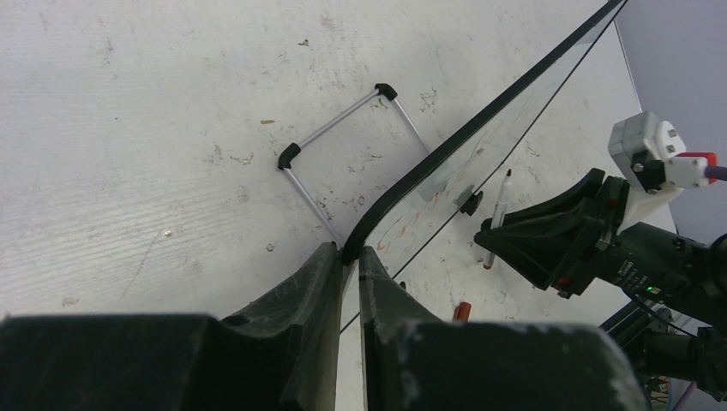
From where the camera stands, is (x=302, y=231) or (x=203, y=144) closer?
(x=203, y=144)

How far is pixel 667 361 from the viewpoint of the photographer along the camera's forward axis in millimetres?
510

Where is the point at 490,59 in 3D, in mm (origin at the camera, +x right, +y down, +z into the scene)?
(172, -201, 490)

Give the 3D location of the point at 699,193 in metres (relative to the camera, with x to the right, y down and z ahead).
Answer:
(0.647, -0.033, 0.702)

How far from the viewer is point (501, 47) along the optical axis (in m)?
0.506

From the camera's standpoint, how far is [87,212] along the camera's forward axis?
0.824 feet

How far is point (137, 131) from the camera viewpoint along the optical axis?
27.3 centimetres

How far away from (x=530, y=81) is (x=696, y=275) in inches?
8.50

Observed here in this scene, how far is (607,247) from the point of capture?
0.869ft

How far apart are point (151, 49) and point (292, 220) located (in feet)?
0.571

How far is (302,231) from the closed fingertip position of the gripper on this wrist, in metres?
0.182

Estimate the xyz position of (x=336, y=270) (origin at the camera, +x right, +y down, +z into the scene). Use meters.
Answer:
(-0.009, 0.021, 0.128)

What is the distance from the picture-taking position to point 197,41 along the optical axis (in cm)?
30.5

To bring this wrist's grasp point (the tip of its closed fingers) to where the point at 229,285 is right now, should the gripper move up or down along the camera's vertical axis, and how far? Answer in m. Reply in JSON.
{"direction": "down", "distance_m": 0.042}

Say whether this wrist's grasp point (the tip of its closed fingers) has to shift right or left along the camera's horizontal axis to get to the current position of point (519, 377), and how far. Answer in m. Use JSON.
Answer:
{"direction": "right", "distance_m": 0.018}

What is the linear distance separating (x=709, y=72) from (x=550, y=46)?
1.125ft

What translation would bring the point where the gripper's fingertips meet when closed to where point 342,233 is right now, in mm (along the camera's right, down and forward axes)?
(-12, 4, 195)

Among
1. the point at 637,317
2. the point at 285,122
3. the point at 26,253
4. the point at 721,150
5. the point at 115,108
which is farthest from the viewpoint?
the point at 721,150

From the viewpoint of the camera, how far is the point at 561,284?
0.321 m

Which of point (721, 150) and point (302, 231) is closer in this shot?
point (302, 231)

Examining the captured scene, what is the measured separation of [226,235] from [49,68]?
0.165m

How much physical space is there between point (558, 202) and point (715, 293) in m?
0.120

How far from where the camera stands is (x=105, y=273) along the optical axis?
0.825 feet

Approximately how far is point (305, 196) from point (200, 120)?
0.347 ft

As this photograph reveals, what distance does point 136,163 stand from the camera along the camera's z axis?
27.0 cm

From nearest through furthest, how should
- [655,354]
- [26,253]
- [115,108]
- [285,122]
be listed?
1. [26,253]
2. [115,108]
3. [285,122]
4. [655,354]
